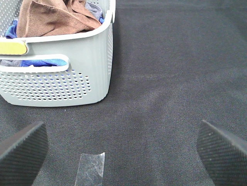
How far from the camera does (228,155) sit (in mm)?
92

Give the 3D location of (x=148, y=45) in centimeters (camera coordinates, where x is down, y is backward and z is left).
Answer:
(-11.5, -55.8, -7.6)

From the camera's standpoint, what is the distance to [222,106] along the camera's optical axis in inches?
16.61

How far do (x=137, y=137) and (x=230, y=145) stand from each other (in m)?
0.297

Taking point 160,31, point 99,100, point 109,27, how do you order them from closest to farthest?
point 109,27
point 99,100
point 160,31

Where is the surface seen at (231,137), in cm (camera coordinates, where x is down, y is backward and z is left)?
(2.6, -9.5, -5.4)

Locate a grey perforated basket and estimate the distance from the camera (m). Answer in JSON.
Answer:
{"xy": [70, 85], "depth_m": 0.358}

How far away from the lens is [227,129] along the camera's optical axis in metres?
0.395

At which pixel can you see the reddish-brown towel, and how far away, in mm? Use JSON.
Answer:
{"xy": [54, 17], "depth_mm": 445}

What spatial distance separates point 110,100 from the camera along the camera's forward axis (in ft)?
1.416

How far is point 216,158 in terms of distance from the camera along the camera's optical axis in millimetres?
101

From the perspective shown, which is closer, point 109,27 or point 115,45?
point 109,27

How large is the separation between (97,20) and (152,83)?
0.720ft

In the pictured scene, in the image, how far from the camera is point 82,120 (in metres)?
0.399

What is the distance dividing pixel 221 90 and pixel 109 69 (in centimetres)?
26.5

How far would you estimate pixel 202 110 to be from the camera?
416 millimetres

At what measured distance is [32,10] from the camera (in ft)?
1.411

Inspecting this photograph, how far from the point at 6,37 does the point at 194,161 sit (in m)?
0.490
